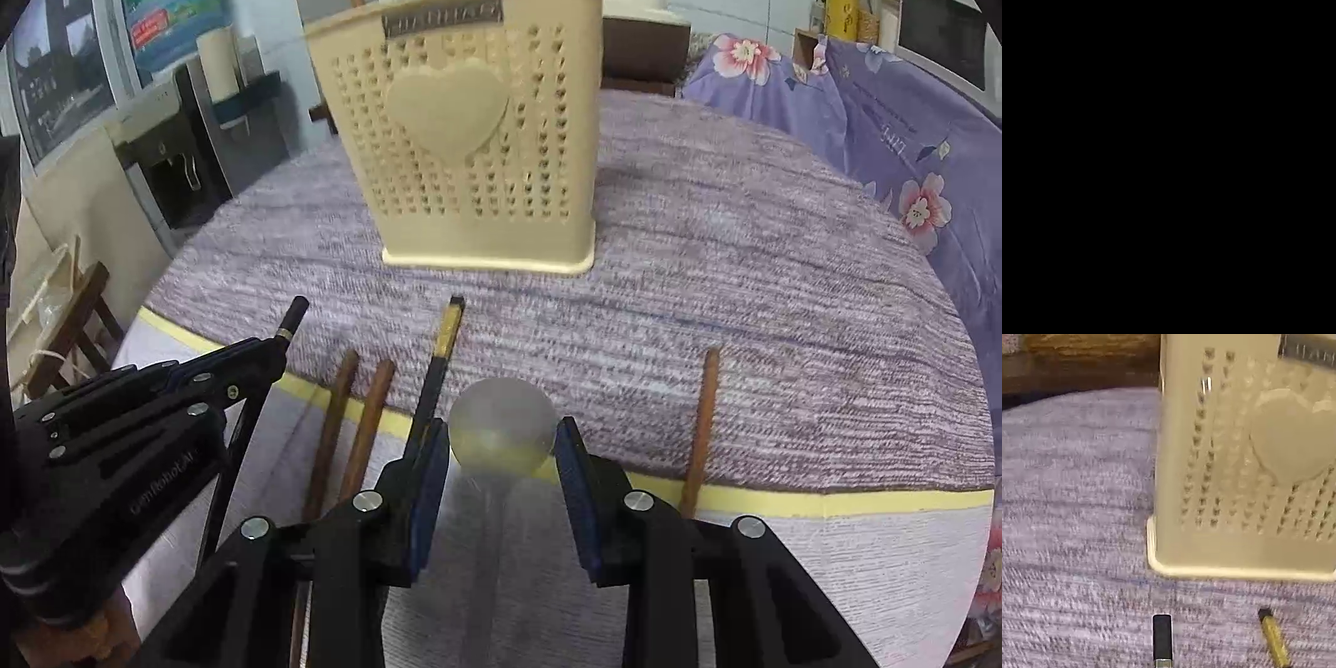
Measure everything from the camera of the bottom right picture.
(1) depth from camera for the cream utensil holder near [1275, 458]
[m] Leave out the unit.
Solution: 0.176
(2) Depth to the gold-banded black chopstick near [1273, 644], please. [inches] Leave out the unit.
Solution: 6.9
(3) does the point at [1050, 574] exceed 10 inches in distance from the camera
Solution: no
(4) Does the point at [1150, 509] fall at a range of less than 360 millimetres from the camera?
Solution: yes
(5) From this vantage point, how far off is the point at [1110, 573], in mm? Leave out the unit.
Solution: 214
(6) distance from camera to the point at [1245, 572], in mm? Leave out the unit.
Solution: 220
